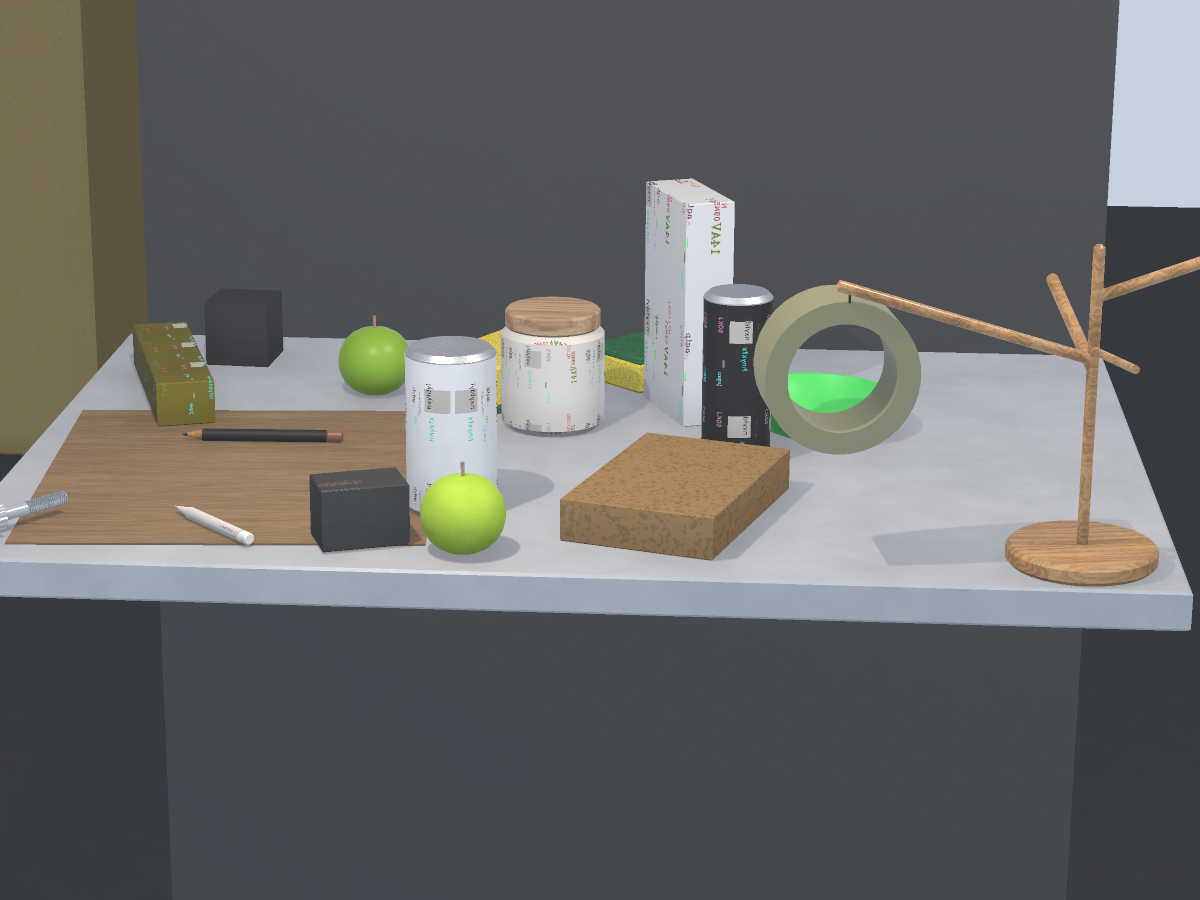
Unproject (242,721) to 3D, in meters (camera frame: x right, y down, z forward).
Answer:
(-0.350, 0.266, 2.791)

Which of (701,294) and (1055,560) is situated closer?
(1055,560)

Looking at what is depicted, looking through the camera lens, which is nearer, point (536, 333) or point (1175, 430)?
point (536, 333)

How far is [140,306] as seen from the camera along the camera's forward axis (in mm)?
4945

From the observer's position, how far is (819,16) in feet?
8.368

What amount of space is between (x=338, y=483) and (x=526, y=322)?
0.301 meters

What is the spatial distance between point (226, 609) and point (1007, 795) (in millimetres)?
777

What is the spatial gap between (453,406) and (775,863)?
0.929 m

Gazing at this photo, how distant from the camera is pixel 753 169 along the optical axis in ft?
8.516

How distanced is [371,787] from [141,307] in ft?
7.546

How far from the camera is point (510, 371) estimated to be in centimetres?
225.3

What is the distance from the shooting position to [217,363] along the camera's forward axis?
2456 millimetres

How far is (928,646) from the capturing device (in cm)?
272.0

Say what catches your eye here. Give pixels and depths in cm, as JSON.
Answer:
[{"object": "block", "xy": [243, 327], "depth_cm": 244.3}, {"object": "can", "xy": [449, 411], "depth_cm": 202.7}]

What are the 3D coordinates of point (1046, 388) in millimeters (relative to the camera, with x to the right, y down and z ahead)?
(376, -52, 2402)

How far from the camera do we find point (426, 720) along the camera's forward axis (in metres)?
2.777

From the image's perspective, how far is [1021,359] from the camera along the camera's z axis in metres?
2.490
